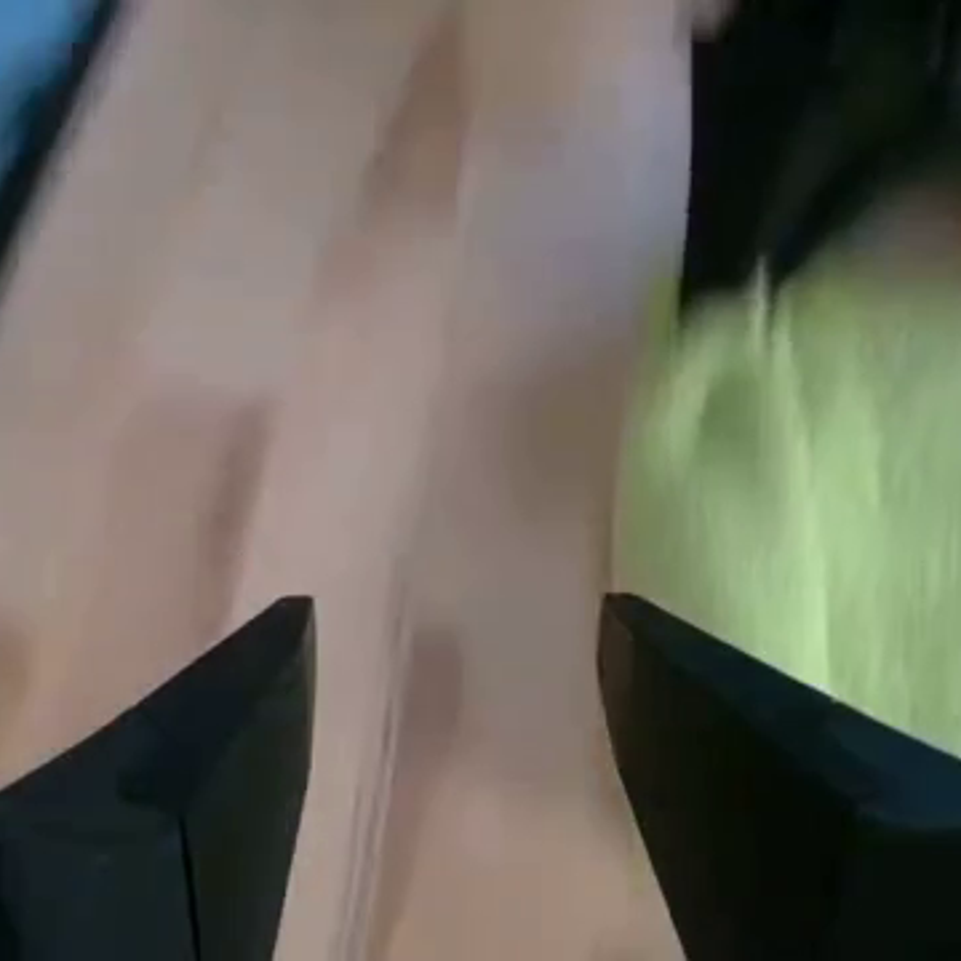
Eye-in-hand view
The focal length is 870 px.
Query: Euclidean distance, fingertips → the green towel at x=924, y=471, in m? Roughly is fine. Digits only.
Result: 0.16
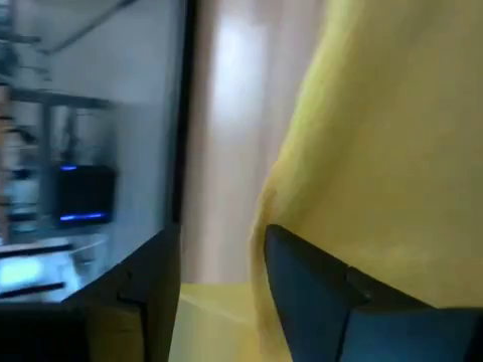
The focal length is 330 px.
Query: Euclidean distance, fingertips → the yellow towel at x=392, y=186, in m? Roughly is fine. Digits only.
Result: 0.06
